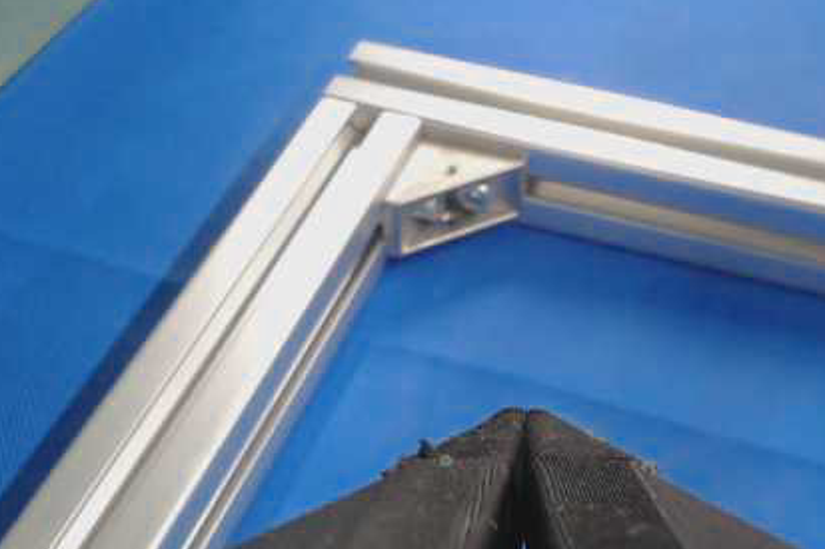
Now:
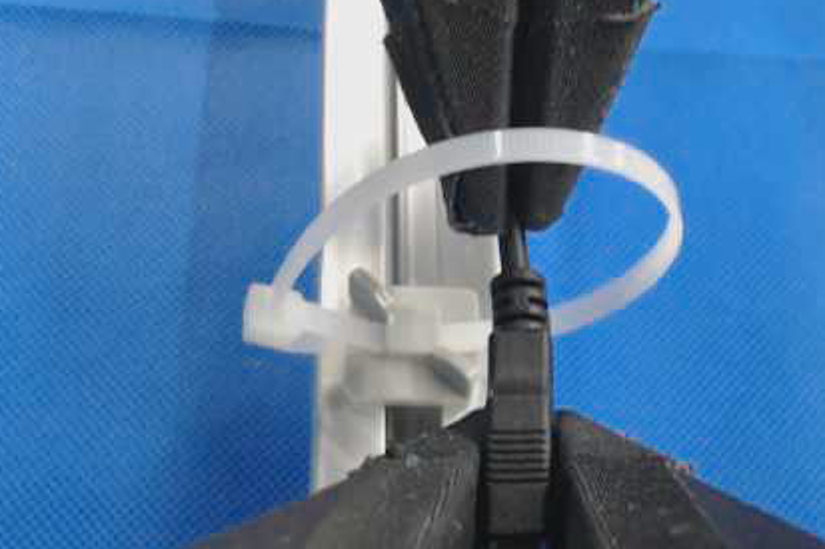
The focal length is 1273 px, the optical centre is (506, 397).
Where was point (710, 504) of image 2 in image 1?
on the gripper
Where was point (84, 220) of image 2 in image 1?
out of view
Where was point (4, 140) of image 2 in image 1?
out of view
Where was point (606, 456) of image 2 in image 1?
on the gripper
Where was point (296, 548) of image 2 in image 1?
on the gripper
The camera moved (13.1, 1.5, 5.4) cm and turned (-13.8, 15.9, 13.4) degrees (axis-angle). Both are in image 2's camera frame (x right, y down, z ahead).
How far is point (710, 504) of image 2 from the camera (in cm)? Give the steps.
In image 1: it moves with the camera, so can't triangulate
Depth by eye ≈ 10.6 cm
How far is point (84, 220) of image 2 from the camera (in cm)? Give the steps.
In image 1: out of view, so can't triangulate
Depth by eye ≈ 22.8 cm
